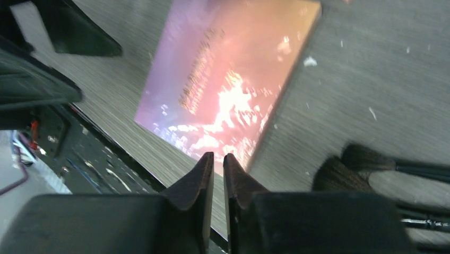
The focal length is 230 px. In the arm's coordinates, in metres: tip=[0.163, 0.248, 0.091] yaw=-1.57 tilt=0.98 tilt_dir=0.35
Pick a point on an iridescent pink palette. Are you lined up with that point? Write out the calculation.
Iridescent pink palette: at (233, 41)
Going straight down, the gripper lands at: (251, 151)
Error right in the image ≈ -0.015 m
Error up in the image ≈ 0.103 m
Image right, in the arm's axes = (cos(yaw), sin(yaw)) = (cos(-1.57), sin(-1.57)) = (0.001, -1.000)
Image up, in the arm's axes = (-sin(yaw), cos(yaw)) = (1.000, 0.001)
Move = error right × image right + error up × image up = -0.015 × (0.001, -1.000) + 0.103 × (1.000, 0.001) = (0.103, 0.015) m
Goal = tip + move = (0.163, 0.248) + (0.103, 0.015) = (0.266, 0.263) m
Length of the move = √(0.103² + 0.015²) = 0.104 m
Lined up (within 0.02 m)? 0.104 ≥ 0.02, so no
